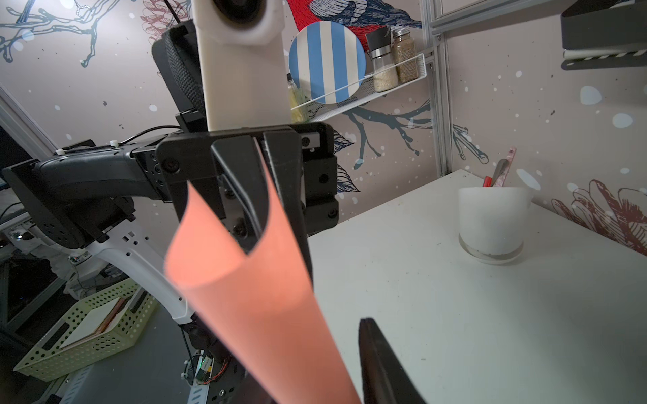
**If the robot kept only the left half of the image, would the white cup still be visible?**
no

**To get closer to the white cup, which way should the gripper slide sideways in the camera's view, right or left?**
right

